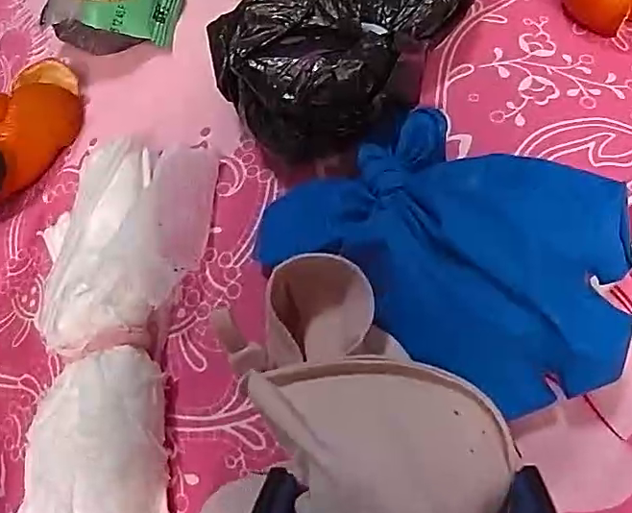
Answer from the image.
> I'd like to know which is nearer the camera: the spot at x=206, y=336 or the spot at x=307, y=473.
spot at x=307, y=473
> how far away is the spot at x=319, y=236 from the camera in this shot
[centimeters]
15.1
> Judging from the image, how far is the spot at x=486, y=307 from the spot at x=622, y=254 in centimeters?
3.2
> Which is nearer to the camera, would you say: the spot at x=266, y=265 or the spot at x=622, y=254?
spot at x=622, y=254
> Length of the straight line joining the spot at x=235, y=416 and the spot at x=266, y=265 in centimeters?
4.2
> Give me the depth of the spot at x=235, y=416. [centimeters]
15.5
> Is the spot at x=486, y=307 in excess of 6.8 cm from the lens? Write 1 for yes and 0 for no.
1
